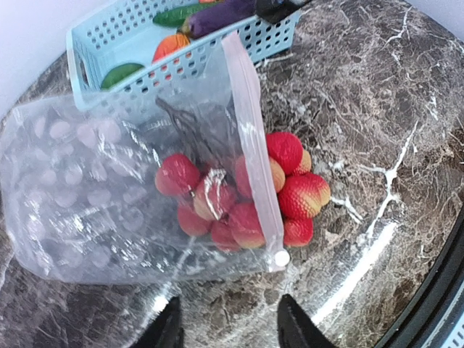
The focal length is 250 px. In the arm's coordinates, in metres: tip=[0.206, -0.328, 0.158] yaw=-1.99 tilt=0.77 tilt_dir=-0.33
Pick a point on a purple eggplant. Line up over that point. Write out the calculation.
Purple eggplant: at (213, 18)
Spot straight below the gripper: (244, 280)
Offset right in the picture ≈ -0.022 m
Offset up in the picture ≈ 0.303 m
Picture right, in the arm's axes = (cos(yaw), sin(yaw)) = (cos(-1.99), sin(-1.99)) = (-0.407, -0.913)
Picture up, in the arm's axes = (-sin(yaw), cos(yaw)) = (0.913, -0.407)
Move = offset right * picture right + offset up * picture up = -0.022 * (-0.407, -0.913) + 0.303 * (0.913, -0.407) = (0.286, -0.103) m
Goal = tip + move = (0.206, -0.328) + (0.286, -0.103) = (0.492, -0.431) m
Length of the move = sqrt(0.286^2 + (-0.103)^2) = 0.304 m
Lined up already (within 0.02 m)? 0.304 >= 0.02, so no
